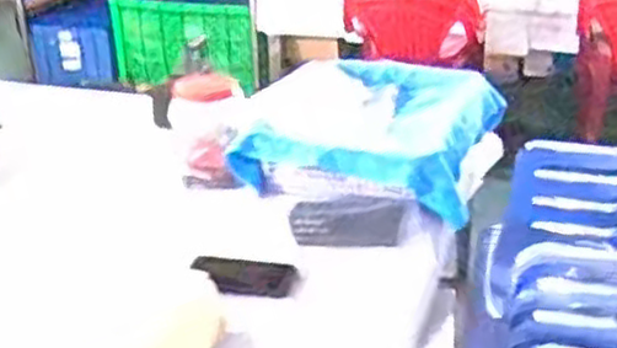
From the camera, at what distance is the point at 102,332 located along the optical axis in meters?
1.161

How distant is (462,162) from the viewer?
1.653 m

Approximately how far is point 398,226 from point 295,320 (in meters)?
0.268

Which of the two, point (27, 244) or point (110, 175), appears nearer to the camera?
point (27, 244)

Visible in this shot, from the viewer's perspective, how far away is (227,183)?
1663 mm

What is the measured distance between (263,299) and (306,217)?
218 millimetres

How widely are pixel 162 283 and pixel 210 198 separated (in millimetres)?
362

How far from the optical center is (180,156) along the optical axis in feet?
5.905

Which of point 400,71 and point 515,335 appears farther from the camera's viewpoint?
point 400,71

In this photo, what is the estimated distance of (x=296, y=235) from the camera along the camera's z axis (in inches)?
58.24

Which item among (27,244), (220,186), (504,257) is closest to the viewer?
(27,244)

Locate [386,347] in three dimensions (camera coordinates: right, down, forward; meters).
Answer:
(0.102, 0.226, 1.172)

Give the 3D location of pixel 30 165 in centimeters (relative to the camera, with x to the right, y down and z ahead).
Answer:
(-53.0, -1.6, 175.2)

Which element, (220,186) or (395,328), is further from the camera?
(220,186)

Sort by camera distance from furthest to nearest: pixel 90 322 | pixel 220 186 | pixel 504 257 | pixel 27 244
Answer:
pixel 504 257 > pixel 220 186 > pixel 27 244 > pixel 90 322

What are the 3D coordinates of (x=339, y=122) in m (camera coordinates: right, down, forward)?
(0.062, -0.102, 1.800)

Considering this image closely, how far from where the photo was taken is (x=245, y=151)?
1.605 meters

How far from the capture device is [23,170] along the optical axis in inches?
68.22

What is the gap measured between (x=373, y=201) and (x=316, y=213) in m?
0.096

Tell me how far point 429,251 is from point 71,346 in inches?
22.23

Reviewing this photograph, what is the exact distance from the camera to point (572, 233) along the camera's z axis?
1889 millimetres

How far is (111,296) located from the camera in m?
1.276

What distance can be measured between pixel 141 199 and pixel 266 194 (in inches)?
8.92
